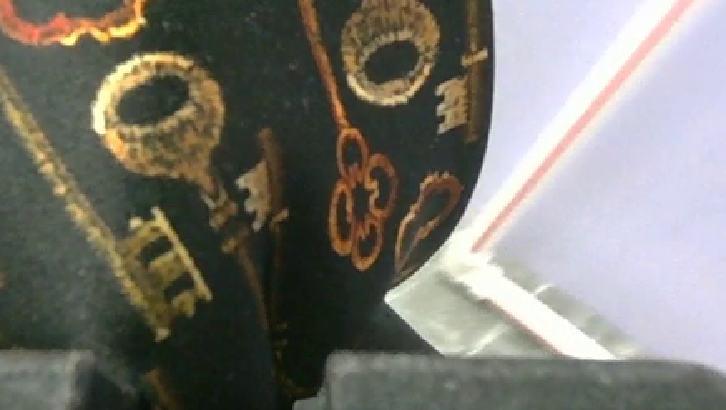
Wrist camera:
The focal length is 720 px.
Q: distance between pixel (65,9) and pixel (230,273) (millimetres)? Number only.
31
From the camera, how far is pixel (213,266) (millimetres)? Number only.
74
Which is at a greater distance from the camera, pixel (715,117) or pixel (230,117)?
pixel (715,117)
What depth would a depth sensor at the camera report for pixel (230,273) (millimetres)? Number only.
75
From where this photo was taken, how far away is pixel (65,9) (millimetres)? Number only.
68
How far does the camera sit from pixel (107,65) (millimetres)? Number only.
68
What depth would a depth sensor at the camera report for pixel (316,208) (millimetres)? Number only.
85
